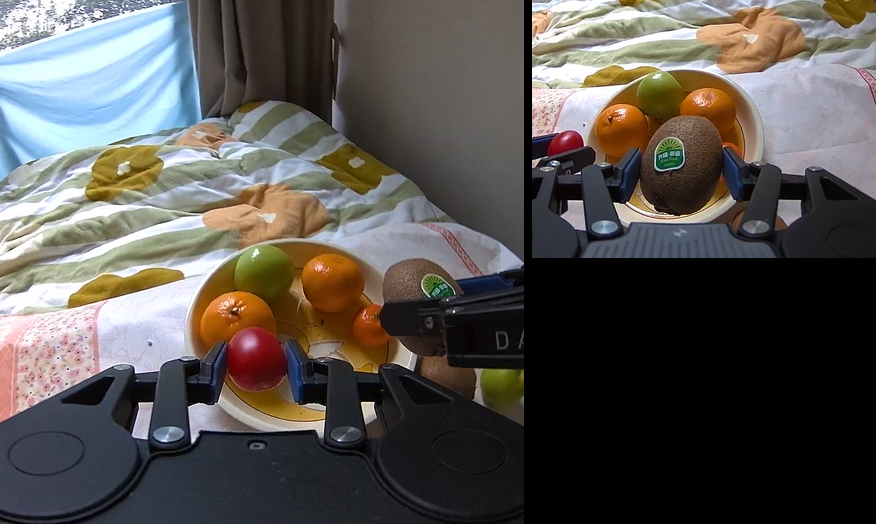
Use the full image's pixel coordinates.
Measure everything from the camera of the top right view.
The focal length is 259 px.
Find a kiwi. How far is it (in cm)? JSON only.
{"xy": [680, 164], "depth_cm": 11.8}
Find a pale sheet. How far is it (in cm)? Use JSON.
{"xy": [831, 121], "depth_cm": 26.0}
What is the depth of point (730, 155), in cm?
12.0
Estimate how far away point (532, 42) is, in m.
0.906
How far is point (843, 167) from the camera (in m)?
0.222
